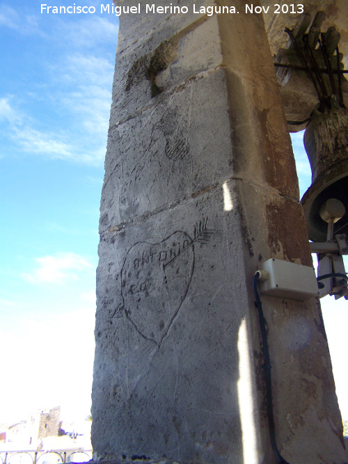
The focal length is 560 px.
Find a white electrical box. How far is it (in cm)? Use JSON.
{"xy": [288, 280], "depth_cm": 156.1}
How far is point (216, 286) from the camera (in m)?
1.602
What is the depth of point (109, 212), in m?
2.068
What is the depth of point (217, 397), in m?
1.486
